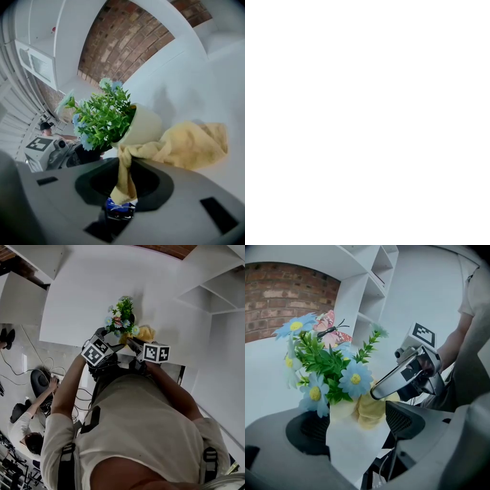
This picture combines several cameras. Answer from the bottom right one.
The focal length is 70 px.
Say which is more distant from the camera: the spot at pixel 387,311 or the spot at pixel 392,428.
Answer:
spot at pixel 387,311
I'd like to know which is nearer the camera: the spot at pixel 388,305 or the spot at pixel 426,364.
Answer:
spot at pixel 426,364
Compare the spot at pixel 422,360 with the spot at pixel 395,404: which one is closer to the camera?
Answer:
spot at pixel 395,404
